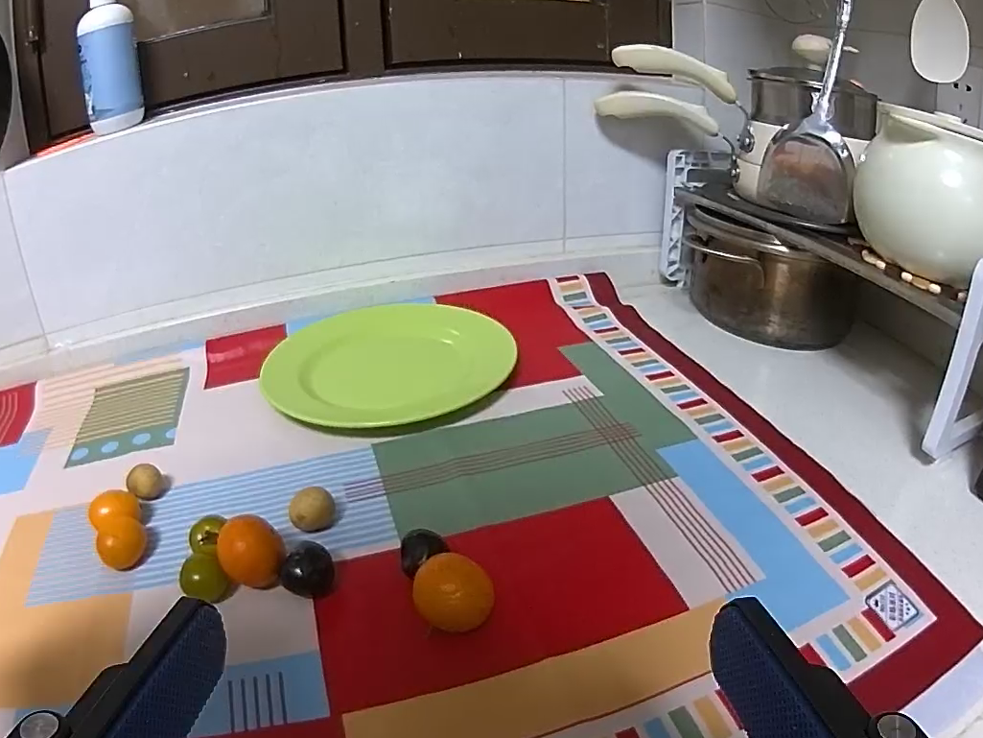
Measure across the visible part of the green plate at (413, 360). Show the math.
Physical size ≈ 21.4 cm
Edge pixels: (260, 382), (516, 350)
Size in pixels = √((516 - 260)² + (382 - 350)²) = 258 px
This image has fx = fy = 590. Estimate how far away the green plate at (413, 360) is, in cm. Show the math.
Depth = focal length × physical size / size in pixels = 590 × 21.4 / 258 = 48.9 cm
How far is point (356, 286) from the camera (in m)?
0.576
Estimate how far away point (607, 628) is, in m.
0.275
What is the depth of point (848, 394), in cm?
44.7
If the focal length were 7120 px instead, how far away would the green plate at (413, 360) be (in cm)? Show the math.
Depth = focal length × physical size / size in pixels = 7120 × 21.4 / 258 = 590.6 cm
